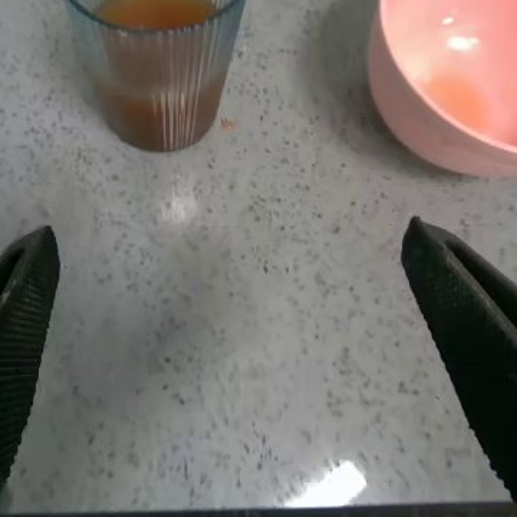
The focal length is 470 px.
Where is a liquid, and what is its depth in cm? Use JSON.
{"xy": [450, 88], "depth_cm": 29.2}
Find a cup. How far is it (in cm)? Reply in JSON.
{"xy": [155, 66], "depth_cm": 20.0}
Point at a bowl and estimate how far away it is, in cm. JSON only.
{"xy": [516, 81], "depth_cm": 28.1}
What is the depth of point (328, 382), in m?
0.248
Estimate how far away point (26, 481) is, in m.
0.229
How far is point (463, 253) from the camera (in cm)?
9.9
